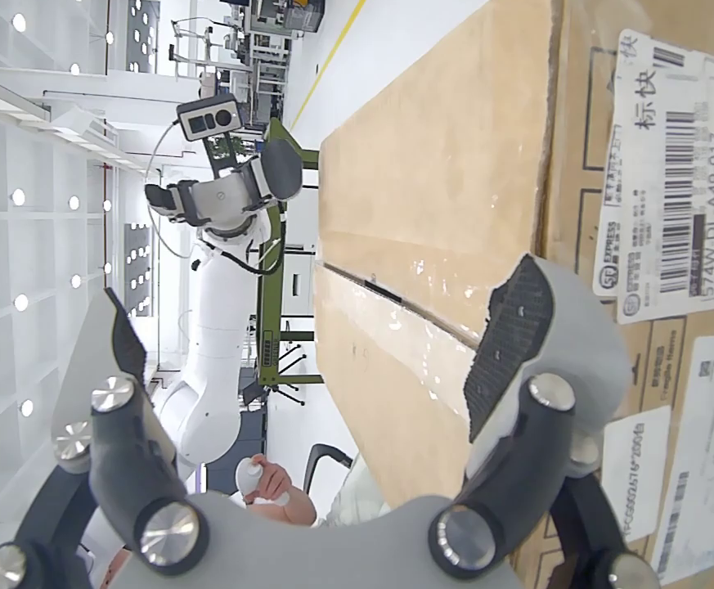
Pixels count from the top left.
Judging by eye, the point at (319, 17) is 3371mm from the camera.
Checking the point at (469, 585) against the point at (388, 184), the farther from the camera turns out to be the point at (388, 184).
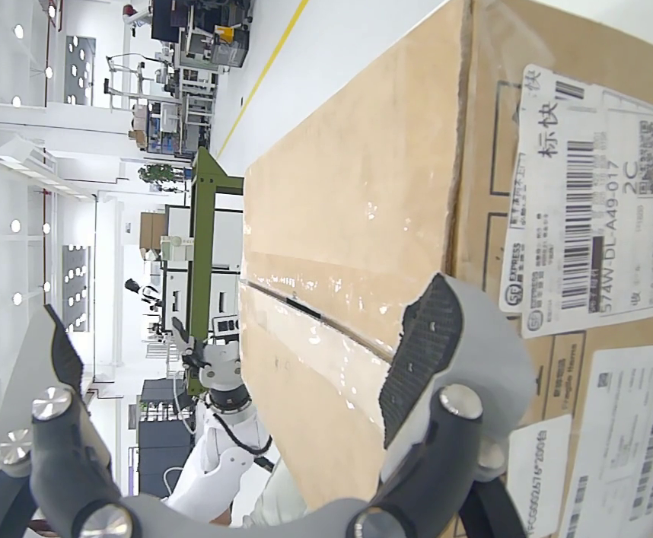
Judging by eye, the point at (617, 500) is 158mm from the camera.
Checking the point at (557, 175) against the point at (41, 129), the farther from the camera turns out to be the point at (41, 129).
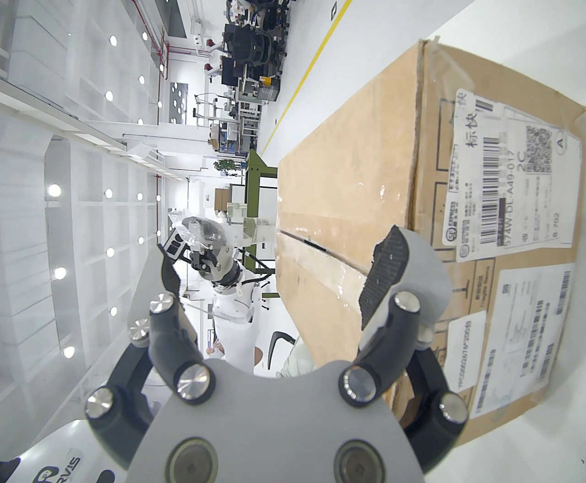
Judging by eye, the point at (252, 56) is 3073mm from the camera.
Checking the point at (82, 312) against the point at (494, 439), the farther from the camera turns out to be the point at (82, 312).
